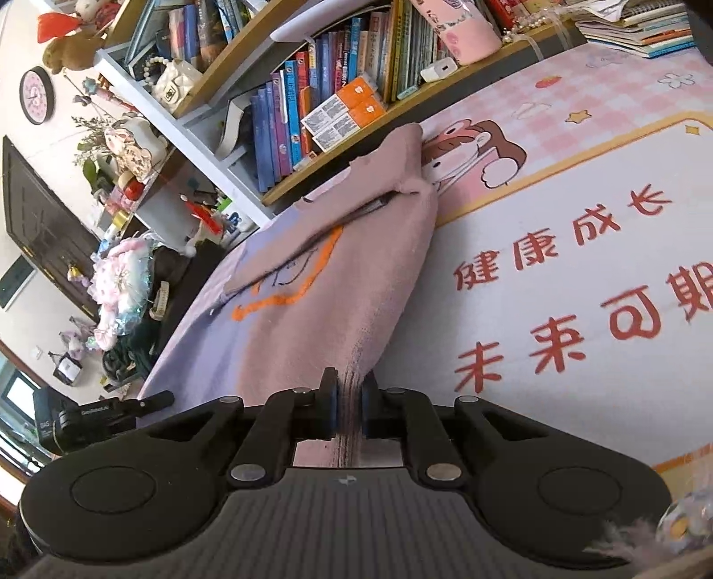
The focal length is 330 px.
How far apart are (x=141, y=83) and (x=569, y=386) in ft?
2.735

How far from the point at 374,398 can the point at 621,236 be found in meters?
0.140

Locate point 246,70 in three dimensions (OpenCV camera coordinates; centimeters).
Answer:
(-21.1, -48.9, 57.6)

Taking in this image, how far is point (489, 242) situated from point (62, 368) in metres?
2.834

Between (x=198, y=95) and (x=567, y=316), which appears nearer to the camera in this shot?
(x=567, y=316)

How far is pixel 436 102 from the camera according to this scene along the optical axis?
1.611ft

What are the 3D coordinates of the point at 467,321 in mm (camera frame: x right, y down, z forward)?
(62, 12, 159)

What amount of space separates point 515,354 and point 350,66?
0.581 m

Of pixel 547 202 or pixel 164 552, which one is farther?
pixel 547 202

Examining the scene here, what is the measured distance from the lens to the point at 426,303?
0.622 feet

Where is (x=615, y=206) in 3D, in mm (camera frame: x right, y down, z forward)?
(144, -48, 128)

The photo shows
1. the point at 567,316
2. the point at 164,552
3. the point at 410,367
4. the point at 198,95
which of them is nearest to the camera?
the point at 164,552

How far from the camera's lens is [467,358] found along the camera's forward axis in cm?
14.4

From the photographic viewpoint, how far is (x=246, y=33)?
426 mm

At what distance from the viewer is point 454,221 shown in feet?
0.743

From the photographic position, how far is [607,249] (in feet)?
0.395

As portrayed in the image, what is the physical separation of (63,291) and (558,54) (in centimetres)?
312.5

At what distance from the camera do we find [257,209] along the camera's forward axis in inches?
26.97

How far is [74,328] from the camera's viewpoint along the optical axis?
6.625ft

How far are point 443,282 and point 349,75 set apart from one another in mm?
512

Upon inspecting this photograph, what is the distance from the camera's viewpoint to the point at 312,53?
499mm

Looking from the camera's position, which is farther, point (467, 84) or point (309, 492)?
point (467, 84)

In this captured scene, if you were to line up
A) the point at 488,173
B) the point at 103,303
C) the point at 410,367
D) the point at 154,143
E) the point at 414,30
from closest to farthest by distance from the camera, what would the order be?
1. the point at 410,367
2. the point at 488,173
3. the point at 414,30
4. the point at 154,143
5. the point at 103,303
